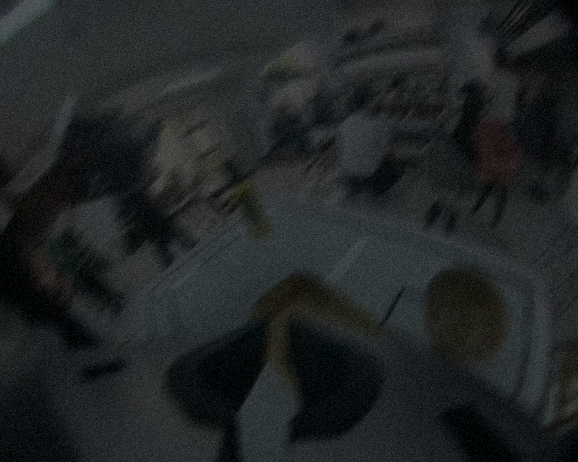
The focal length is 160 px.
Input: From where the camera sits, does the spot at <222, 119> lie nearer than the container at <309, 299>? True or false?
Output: false
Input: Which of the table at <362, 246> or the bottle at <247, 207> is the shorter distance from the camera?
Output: the table
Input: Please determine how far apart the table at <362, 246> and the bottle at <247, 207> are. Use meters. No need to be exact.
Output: roughly 0.3 meters
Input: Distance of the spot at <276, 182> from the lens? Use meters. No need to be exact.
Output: roughly 3.2 meters
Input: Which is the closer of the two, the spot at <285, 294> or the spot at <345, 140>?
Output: the spot at <285, 294>
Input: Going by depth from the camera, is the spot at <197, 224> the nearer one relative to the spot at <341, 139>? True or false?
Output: false
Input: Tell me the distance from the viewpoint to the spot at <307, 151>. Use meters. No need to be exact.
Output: roughly 2.8 meters
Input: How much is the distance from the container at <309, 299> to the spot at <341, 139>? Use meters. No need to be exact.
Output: roughly 1.7 meters
